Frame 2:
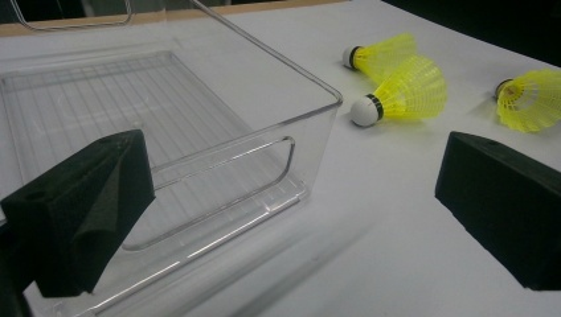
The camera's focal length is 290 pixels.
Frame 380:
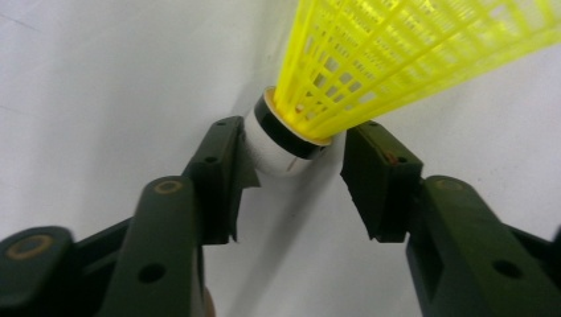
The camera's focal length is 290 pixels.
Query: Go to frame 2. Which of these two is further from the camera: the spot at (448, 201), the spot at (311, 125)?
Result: I'd go with the spot at (311, 125).
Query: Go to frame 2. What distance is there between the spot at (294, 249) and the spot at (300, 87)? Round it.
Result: Somewhere around 0.10 metres.
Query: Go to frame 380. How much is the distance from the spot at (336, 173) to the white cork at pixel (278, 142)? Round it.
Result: Roughly 0.04 metres.
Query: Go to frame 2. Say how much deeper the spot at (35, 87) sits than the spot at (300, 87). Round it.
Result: Roughly 0.08 metres farther from the camera.
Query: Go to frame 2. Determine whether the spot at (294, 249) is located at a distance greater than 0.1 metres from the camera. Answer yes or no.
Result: Yes
